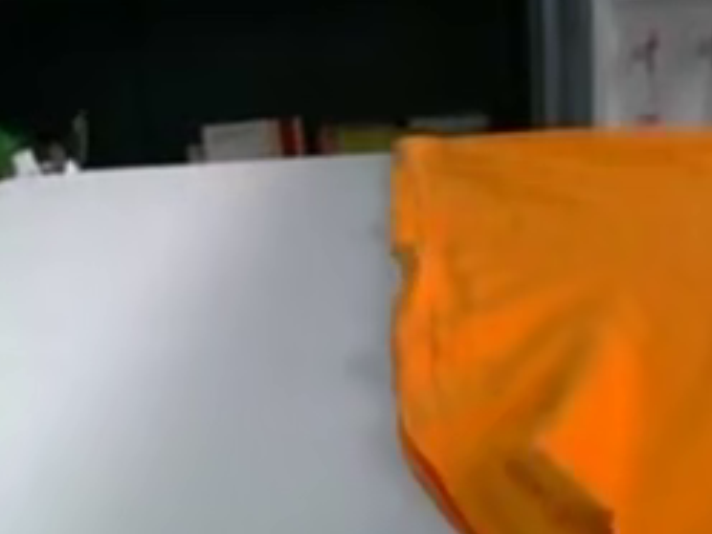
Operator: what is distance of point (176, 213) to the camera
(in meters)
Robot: 0.550 meters.
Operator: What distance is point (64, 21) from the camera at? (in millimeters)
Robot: 1830 millimeters.
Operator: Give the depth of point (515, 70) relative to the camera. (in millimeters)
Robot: 1769 millimeters.
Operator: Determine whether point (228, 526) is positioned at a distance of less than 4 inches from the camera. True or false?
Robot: False.
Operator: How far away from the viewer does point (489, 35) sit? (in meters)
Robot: 1.773 meters.
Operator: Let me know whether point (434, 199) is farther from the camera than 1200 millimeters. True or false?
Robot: False.
